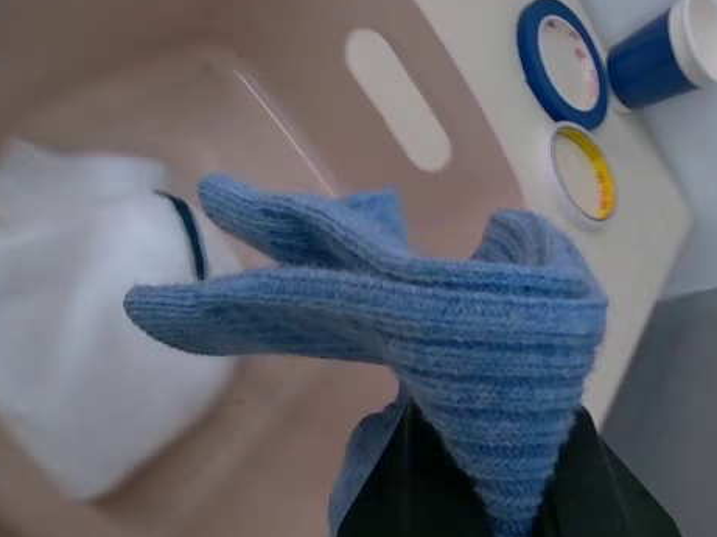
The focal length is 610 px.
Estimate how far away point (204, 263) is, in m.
0.215
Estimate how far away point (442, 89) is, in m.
0.277
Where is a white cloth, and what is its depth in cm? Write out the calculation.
Position in the image: (112, 413)
Edge pixels: (9, 149), (128, 474)
Span in the image = √((128 − 9)² + (474 − 149)²) = 346 px
Real span ≈ 12.1 cm
Distance from the camera = focal length × real span / span in the image = 610 × 12.1 / 346 = 21.3 cm
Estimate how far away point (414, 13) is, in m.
0.257
